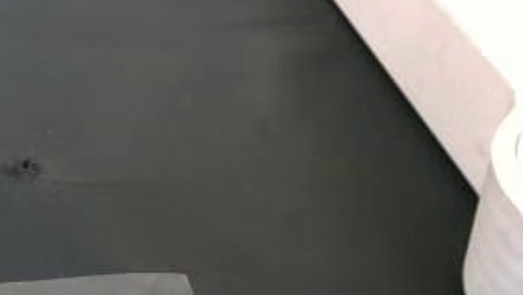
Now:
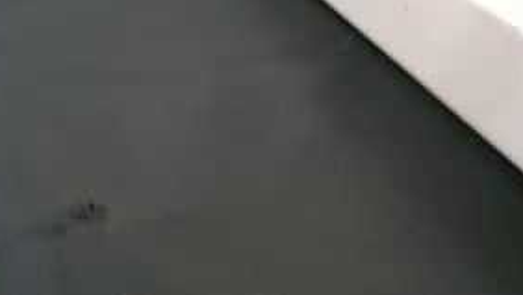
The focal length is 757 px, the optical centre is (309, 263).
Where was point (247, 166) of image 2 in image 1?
[195, 135]
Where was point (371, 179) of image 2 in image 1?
[318, 161]
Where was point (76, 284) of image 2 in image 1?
out of view
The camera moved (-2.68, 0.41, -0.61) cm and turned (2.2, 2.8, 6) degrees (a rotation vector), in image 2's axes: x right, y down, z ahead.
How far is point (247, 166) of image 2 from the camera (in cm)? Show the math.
Same point in image 1: (195, 135)
Lens distortion: small
Corrected for the turn = (195, 135) rotated by (-2.2, -2.8, -6) degrees = (146, 178)
Shift in x = 146 − 247 = -101 px
Pixels from centre = 146 − 309 = -163 px
Depth = (focal length × move right − pixels from centre × move ahead) ÷ shift = (757 × (-2.68) − (-163) × (-0.61)) ÷ (-101) = (-2028.76 − 99.43) ÷ (-101) = -2128.19 ÷ (-101) = 21.1 cm
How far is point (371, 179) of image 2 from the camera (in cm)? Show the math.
Same point in image 1: (318, 161)
Lens distortion: small
Corrected for the turn = (318, 161) rotated by (-2.2, -2.8, -6) degrees = (272, 192)
Shift in x = 272 − 371 = -99 px
Pixels from centre = 272 − 309 = -37 px
Depth = (focal length × move right − pixels from centre × move ahead) ÷ shift = (757 × (-2.68) − (-37) × (-0.61)) ÷ (-99) = (-2028.76 − 22.57) ÷ (-99) = -2051.33 ÷ (-99) = 20.7 cm
